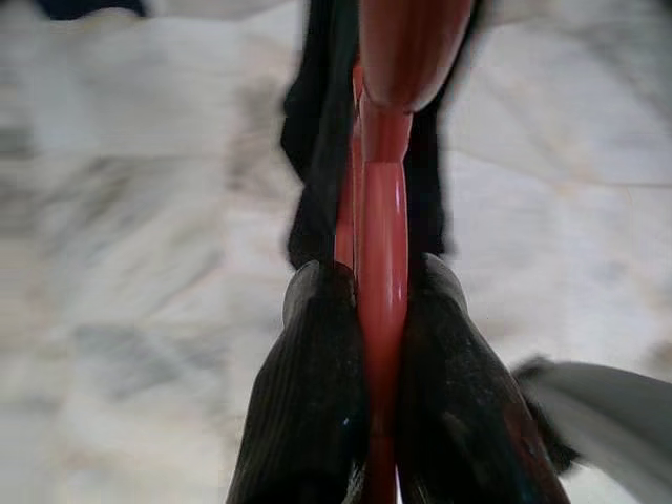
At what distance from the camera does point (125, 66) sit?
84.1 centimetres

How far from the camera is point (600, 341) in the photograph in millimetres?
790

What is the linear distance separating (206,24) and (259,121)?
9.60 inches

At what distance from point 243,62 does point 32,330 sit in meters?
0.644

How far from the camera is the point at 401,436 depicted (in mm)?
62

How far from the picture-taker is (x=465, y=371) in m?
0.057

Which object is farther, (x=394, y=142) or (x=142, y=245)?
(x=142, y=245)

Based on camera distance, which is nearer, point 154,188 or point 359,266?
point 359,266

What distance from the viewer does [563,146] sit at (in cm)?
87.8

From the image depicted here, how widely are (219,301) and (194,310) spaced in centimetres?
4.7

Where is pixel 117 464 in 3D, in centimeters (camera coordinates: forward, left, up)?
(73.7, 39.5, -37.7)

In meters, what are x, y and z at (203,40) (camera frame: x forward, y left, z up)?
(0.860, 0.283, 0.429)

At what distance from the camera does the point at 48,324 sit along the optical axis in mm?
761

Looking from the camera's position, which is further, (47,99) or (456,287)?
(47,99)

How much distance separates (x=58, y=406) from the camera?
74.8 centimetres

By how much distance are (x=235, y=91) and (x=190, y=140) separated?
133mm

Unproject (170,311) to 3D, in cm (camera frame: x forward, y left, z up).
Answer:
(76.5, 31.0, -11.1)

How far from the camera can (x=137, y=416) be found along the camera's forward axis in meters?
0.742

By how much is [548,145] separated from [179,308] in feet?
2.623

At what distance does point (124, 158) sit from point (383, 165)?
86.2cm

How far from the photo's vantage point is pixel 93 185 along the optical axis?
0.795m
